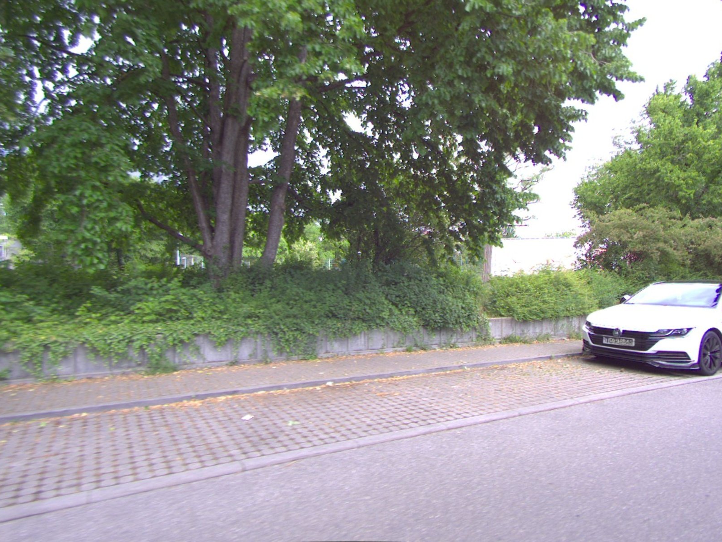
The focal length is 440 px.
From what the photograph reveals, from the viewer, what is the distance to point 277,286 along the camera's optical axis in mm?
8396

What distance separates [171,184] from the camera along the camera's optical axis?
11.1m

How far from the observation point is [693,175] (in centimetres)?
1895

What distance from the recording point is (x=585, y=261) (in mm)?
14593

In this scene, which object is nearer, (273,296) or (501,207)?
(273,296)

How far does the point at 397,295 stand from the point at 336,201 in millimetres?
4736

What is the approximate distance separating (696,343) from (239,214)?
883 centimetres

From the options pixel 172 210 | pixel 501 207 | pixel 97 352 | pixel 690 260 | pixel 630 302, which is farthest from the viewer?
pixel 690 260

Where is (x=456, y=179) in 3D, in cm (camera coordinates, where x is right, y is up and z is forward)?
(236, 214, 1096)

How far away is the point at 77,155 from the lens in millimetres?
6198

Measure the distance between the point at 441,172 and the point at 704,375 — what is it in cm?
647

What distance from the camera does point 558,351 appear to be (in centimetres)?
822

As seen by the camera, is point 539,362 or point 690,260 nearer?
point 539,362

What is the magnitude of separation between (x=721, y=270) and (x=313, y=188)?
13648mm

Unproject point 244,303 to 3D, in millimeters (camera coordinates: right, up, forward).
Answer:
(-1908, -510, 7264)

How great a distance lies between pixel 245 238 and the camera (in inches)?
480

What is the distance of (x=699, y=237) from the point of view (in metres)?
15.2

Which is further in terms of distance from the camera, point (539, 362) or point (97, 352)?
point (539, 362)

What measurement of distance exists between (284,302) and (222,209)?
8.67 ft

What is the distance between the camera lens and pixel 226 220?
9.37m

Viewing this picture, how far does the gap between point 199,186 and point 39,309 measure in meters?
4.35

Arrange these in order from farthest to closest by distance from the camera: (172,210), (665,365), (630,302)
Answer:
(172,210), (630,302), (665,365)

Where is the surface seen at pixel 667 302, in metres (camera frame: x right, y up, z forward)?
(5.10, -0.50, 7.48)
